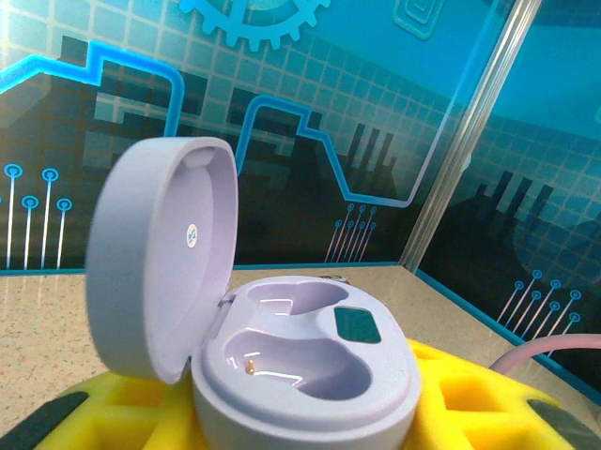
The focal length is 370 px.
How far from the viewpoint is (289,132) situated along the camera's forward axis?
0.63 metres

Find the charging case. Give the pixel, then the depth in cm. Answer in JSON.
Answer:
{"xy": [310, 376], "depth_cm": 6.4}

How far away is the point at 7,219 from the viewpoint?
0.46 metres

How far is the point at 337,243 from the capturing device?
819 millimetres

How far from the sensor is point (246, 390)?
5.2cm

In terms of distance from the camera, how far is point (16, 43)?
1.292 feet

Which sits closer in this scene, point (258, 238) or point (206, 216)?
point (206, 216)

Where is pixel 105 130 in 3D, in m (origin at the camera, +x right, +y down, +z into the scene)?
(-0.255, -0.123, 0.475)

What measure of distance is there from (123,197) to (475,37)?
2.998 ft

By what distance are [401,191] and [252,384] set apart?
850 mm

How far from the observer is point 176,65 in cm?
48.8

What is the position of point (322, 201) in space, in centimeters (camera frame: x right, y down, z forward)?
(4.5, -4.7, 73.9)

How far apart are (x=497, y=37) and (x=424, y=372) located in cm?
95.4

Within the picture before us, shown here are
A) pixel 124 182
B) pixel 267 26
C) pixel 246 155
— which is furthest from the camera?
pixel 246 155

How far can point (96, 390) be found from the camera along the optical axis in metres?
0.06

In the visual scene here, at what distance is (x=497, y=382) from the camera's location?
2.55 inches

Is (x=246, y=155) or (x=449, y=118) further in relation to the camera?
(x=449, y=118)

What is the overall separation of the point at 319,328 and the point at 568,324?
82.8cm
